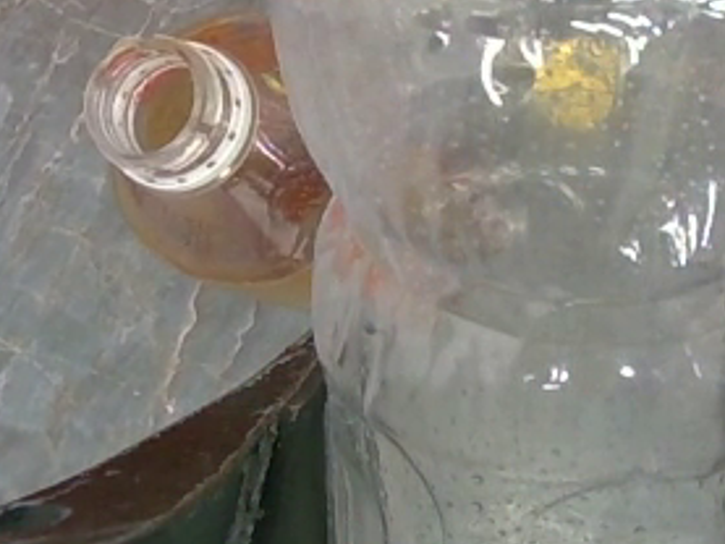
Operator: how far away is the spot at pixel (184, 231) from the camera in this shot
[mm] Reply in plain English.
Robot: Looks like 231 millimeters.
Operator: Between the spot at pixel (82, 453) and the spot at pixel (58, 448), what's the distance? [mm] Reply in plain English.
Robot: ~10 millimeters
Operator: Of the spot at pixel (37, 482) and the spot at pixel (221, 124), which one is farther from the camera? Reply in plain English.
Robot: The spot at pixel (37, 482), it's more distant.
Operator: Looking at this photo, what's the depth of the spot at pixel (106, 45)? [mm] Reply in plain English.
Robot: Estimated at 424 millimeters.
